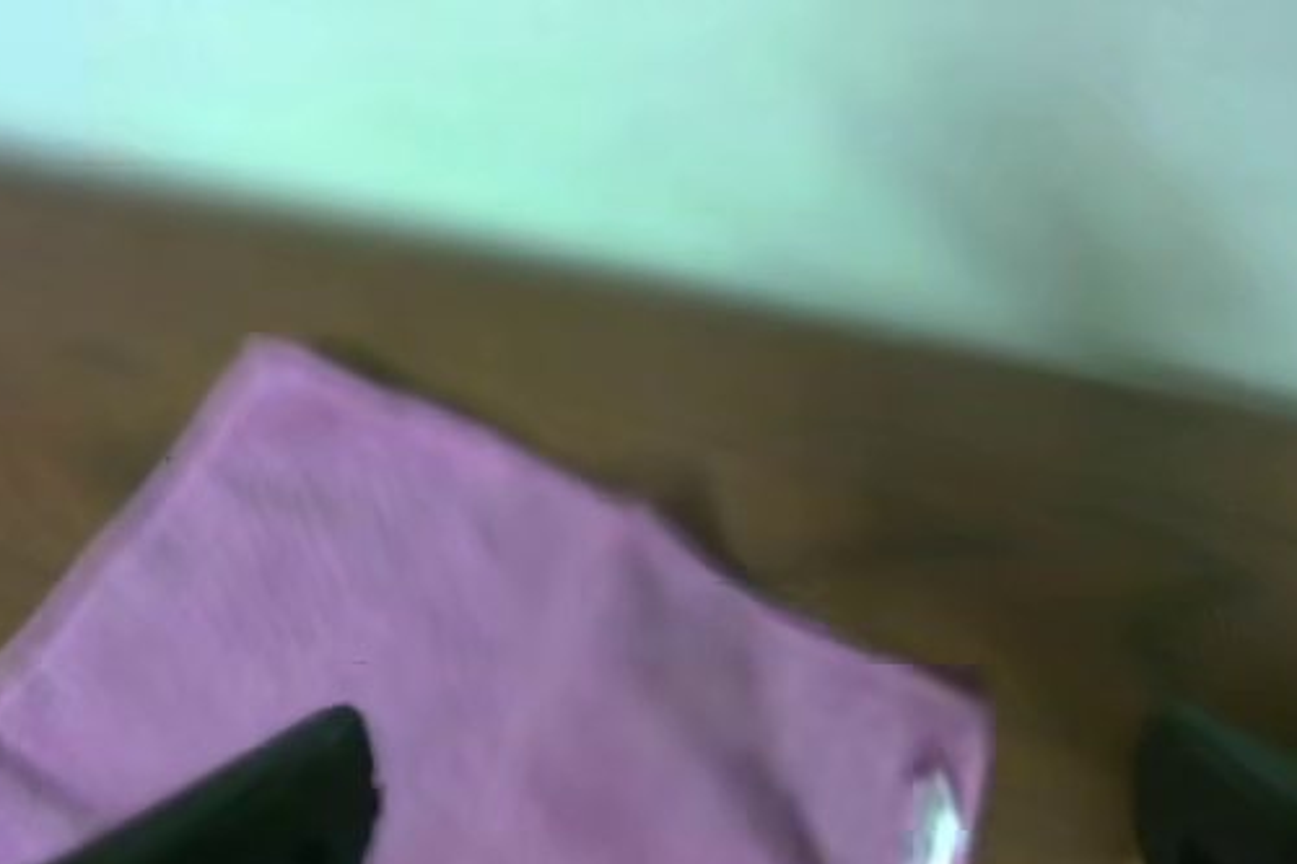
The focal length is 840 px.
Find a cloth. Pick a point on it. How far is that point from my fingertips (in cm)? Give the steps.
Where the fingertips would meet: pixel (737, 772), depth ≈ 9.5 cm
Cloth: pixel (652, 753), depth ≈ 25.1 cm
Forward = object depth - fingertip depth = 25.1 - 9.5 = 15.6 cm
Right of the fingertips ≈ -2.6 cm
Down from the fingertips ≈ 5.2 cm
Straight-line distance = √(forward² + right² + down²) = √(15.6² + (-2.6)² + 5.2²) = 16.6 cm
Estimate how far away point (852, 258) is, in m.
0.290
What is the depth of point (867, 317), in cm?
31.5
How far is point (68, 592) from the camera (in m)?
0.259
